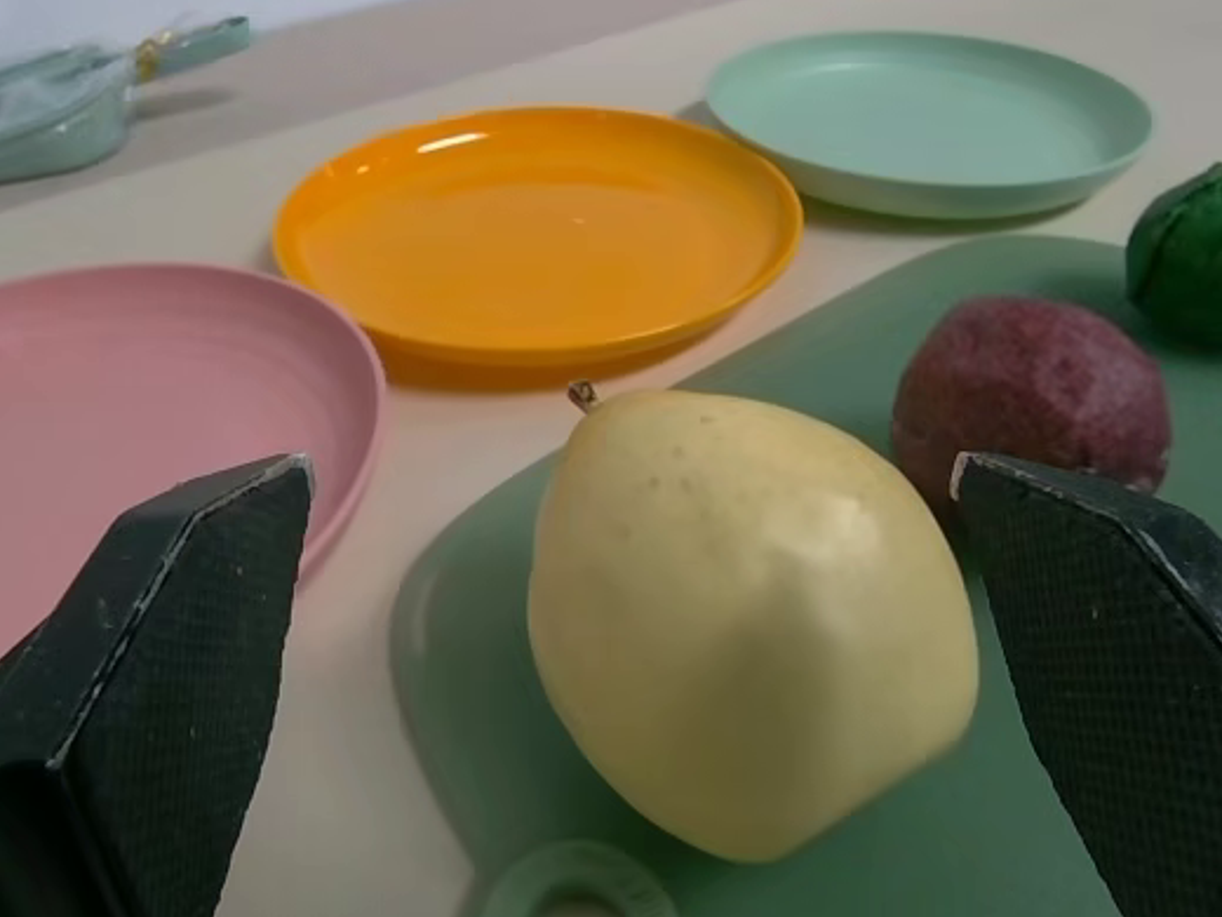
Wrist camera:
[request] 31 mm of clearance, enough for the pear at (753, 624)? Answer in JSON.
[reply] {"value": false}
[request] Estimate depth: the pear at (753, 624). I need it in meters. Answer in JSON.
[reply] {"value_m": 0.135}
